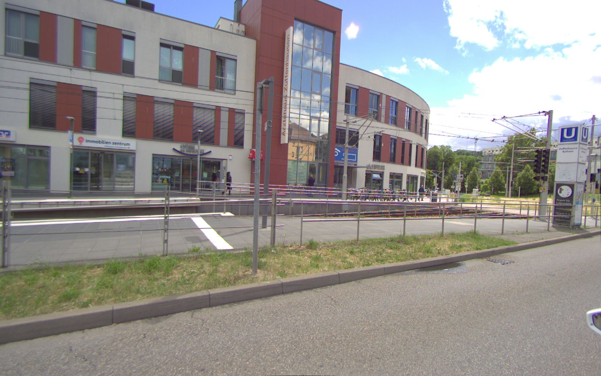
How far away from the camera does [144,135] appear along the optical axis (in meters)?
21.7

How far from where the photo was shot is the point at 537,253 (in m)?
7.32

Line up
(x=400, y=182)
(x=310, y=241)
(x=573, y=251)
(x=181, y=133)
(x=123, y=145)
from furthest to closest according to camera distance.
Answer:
1. (x=400, y=182)
2. (x=181, y=133)
3. (x=123, y=145)
4. (x=573, y=251)
5. (x=310, y=241)

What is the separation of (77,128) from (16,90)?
3.58 metres

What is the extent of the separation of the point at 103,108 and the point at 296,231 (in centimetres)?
1952

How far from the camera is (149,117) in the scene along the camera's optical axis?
21.8 m

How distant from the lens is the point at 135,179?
2168cm

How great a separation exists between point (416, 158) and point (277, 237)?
121ft

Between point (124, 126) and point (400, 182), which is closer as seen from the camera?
point (124, 126)

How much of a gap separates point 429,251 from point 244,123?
21.0m

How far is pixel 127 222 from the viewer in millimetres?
7836

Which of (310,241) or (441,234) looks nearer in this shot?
(310,241)

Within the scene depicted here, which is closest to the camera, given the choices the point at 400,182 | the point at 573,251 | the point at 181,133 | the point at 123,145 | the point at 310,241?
the point at 310,241

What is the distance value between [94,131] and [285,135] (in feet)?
43.0

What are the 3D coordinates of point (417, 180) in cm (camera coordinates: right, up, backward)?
(1534, 122, -4115)

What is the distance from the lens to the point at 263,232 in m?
7.27

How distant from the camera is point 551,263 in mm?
6367

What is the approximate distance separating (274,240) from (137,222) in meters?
4.14

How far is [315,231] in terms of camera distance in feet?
25.3

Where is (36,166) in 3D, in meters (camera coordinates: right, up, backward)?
(-27.81, 2.34, -32.16)

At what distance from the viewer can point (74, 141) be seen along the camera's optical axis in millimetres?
19829

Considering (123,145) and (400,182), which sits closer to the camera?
(123,145)

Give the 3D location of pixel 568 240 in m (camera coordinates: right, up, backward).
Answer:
(8.05, -1.45, -9.33)
